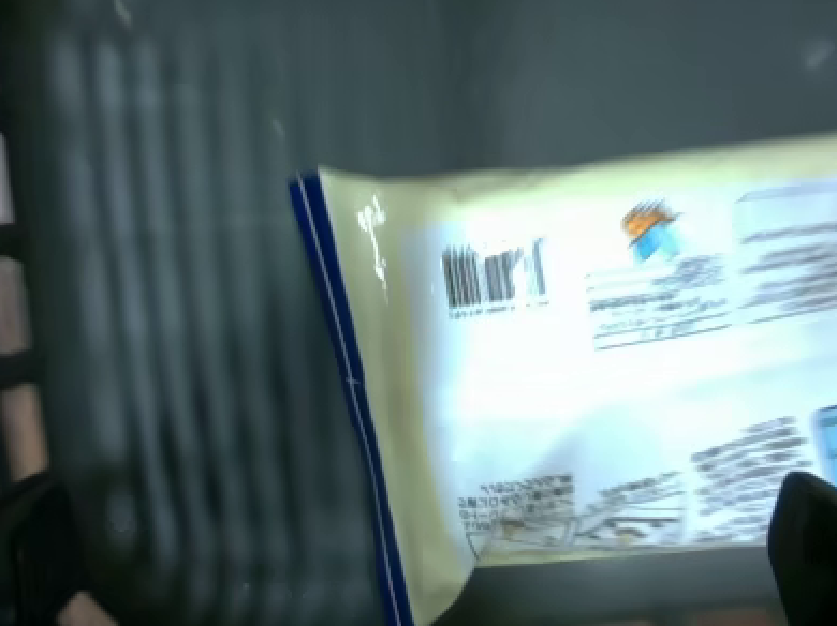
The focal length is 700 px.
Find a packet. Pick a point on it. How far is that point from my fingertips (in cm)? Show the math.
Where the fingertips would meet: pixel (417, 511), depth ~ 9.5 cm
Packet: pixel (644, 331), depth ~ 20.7 cm
Ahead = object depth - fingertip depth = 20.7 - 9.5 = 11.2 cm
Right of the fingertips ~ 6.7 cm
Down from the fingertips ~ -1.4 cm
Distance = sqrt(ahead**2 + right**2 + down**2) = sqrt(11.2**2 + 6.7**2 + (-1.4)**2) = 13.1 cm
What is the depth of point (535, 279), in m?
0.20
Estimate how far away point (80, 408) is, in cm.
21.0
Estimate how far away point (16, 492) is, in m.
0.18
